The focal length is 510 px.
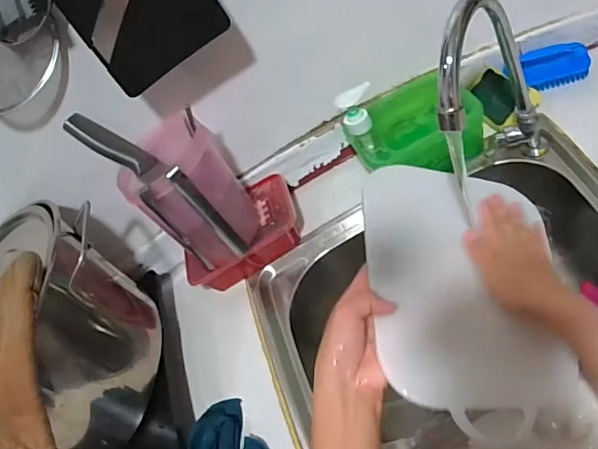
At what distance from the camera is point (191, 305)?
2.420 ft

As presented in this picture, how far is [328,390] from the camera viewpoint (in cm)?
38.7

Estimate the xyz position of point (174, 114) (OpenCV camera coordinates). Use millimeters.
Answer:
(-165, -144, 629)

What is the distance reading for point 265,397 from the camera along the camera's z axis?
58.0cm

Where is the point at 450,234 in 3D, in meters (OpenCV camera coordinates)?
(0.148, 0.008, 0.483)

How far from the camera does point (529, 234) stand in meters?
0.490

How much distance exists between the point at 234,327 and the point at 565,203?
0.473 metres

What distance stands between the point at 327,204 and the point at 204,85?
0.801ft

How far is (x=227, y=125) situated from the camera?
2.335 feet

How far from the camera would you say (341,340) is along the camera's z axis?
0.398 m

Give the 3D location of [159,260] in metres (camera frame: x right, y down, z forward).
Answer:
(-0.217, 0.045, 0.763)

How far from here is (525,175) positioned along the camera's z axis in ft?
2.058

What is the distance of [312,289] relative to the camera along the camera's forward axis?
0.652 meters

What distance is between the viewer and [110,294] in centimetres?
66.3

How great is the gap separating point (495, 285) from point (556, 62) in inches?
16.60
